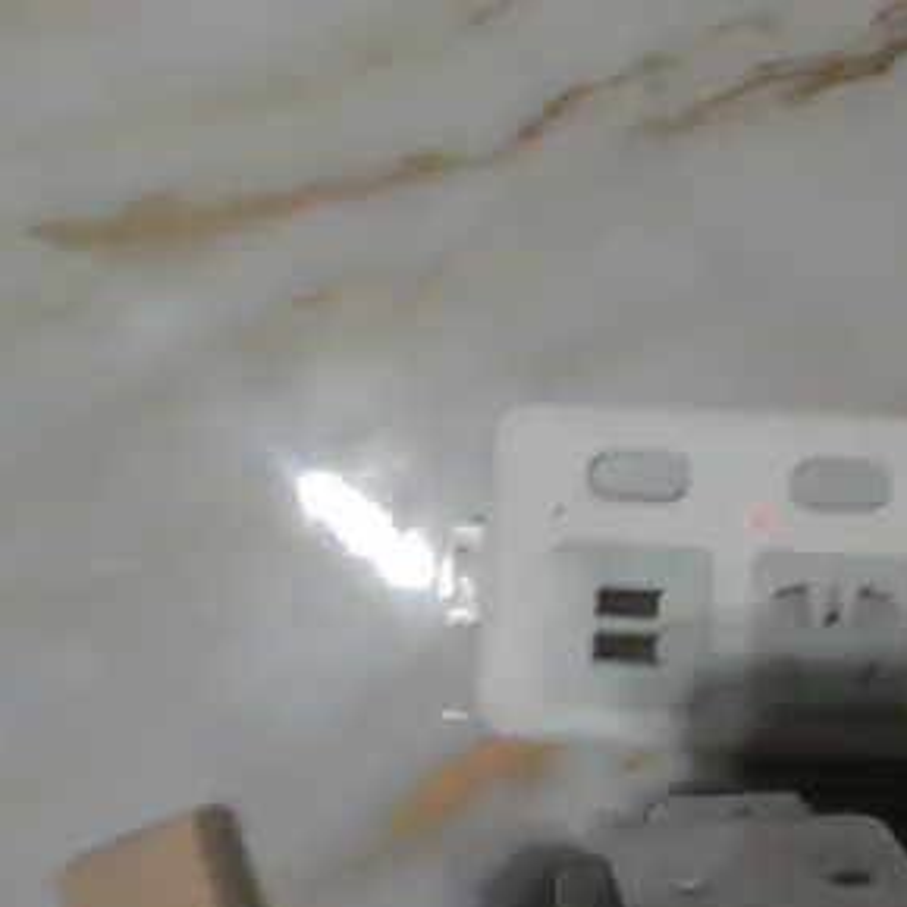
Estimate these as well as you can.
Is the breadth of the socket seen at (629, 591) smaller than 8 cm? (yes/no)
yes

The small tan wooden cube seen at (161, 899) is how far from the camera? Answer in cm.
roughly 29.0 cm

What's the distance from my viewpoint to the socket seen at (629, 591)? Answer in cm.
roughly 29.1 cm

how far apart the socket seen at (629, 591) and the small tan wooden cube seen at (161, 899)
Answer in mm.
roughly 114 mm

